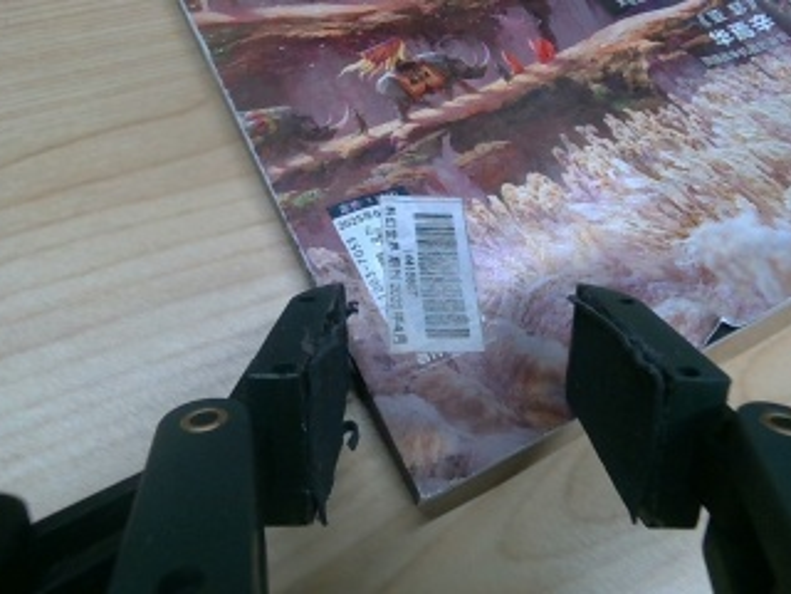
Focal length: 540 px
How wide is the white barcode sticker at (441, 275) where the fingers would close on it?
Roughly 18 mm.
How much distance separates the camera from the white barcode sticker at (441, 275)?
Its depth is about 109 mm.
